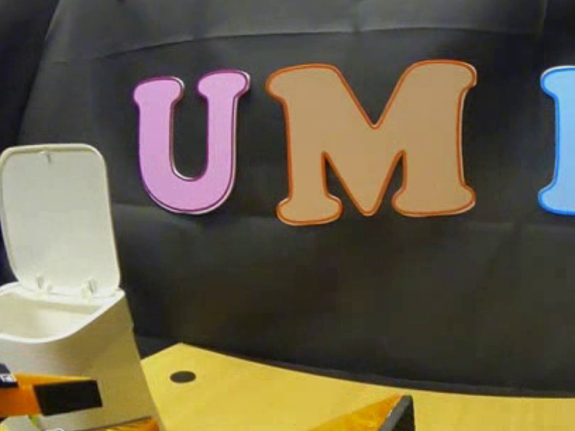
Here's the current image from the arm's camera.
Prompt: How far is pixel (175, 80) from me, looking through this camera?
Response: I'd estimate 90.9cm.

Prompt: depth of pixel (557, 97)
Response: 61.5cm.

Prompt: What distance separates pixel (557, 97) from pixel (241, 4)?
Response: Roughly 64.5cm.

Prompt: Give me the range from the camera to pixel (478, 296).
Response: Maybe 69.8cm.

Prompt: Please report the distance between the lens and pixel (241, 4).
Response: Roughly 86.4cm from the viewpoint.

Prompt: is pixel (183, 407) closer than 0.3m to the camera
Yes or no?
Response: No.

